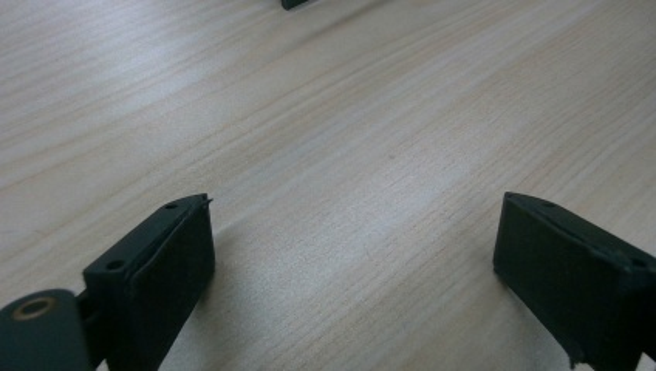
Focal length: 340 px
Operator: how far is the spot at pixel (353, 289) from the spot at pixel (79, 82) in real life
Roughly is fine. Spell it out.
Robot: Fourteen centimetres.
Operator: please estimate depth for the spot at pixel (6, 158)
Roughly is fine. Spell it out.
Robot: Twelve centimetres.
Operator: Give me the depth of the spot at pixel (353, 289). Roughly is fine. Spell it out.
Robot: Ten centimetres.
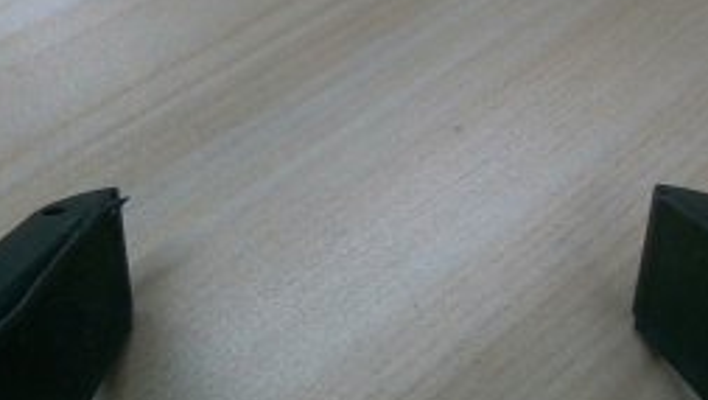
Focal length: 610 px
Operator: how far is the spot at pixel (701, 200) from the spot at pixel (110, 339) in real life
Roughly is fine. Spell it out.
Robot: Eight centimetres.
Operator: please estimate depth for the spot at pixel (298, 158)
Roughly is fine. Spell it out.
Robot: Twelve centimetres.
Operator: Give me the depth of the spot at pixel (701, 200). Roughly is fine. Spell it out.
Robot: Eight centimetres.
